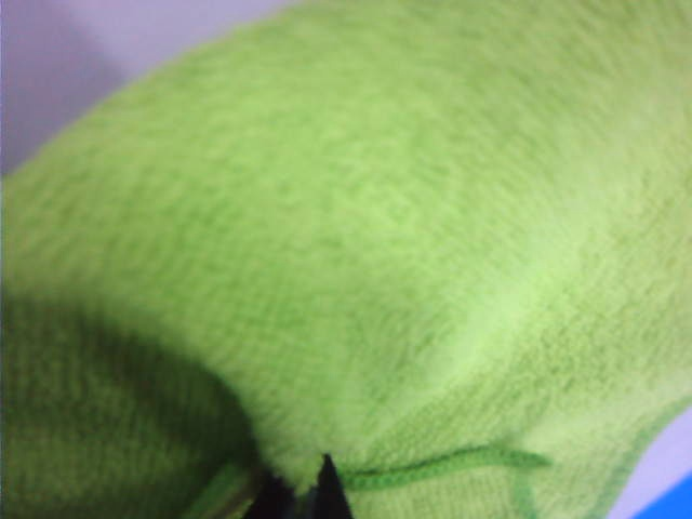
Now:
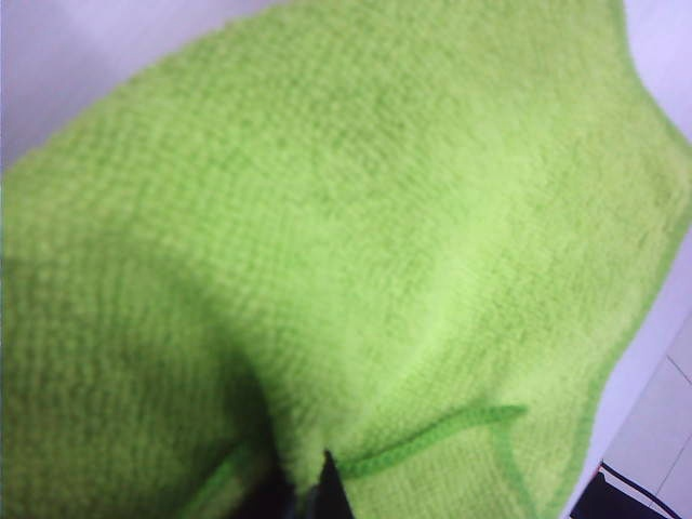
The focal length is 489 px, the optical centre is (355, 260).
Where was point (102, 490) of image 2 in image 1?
moved
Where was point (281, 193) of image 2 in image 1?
moved
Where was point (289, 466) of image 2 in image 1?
moved
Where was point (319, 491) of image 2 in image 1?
on the gripper
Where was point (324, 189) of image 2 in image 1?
moved
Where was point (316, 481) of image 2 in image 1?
on the gripper
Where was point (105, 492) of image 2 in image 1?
moved
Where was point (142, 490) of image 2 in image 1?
moved
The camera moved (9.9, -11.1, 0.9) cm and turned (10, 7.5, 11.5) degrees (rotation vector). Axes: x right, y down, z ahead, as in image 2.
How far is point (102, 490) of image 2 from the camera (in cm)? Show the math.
Match in image 1: it moved, so can't triangulate
Estimated depth ≈ 7.8 cm
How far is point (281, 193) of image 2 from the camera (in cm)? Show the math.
Match in image 1: it moved, so can't triangulate
Estimated depth ≈ 8.1 cm
